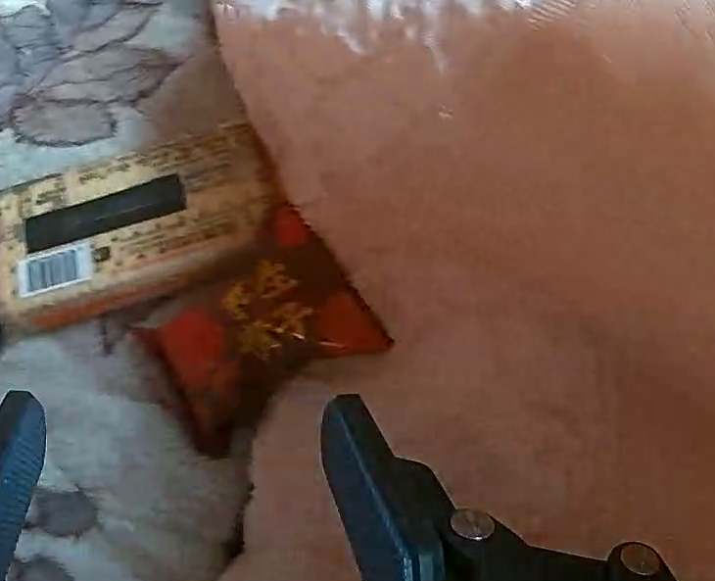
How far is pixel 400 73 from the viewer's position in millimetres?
92

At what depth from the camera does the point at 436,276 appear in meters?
0.151

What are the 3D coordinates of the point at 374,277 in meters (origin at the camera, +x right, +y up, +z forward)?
(0.005, 0.004, 0.172)

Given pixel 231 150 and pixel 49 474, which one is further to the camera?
pixel 231 150

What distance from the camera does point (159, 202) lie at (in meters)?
0.198

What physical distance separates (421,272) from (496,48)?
3.31 inches

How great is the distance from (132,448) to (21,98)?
0.174 m

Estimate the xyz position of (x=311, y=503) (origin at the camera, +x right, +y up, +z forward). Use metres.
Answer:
(-0.010, -0.058, 0.159)

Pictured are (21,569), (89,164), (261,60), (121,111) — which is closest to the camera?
(261,60)

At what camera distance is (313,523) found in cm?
15.6

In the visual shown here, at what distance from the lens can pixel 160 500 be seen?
6.93 inches

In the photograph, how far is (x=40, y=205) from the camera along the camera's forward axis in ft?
0.642

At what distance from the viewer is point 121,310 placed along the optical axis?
0.659ft

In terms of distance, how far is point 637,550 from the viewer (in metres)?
0.081

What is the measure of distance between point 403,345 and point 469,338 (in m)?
0.031

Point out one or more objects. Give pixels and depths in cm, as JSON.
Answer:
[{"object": "red snack packet", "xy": [266, 328], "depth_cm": 16.5}, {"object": "peach blanket", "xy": [579, 115], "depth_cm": 7.2}, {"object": "orange snack packet", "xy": [119, 235], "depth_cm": 19.2}]

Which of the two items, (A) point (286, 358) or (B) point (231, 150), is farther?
(B) point (231, 150)

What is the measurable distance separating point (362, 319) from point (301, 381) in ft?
0.085
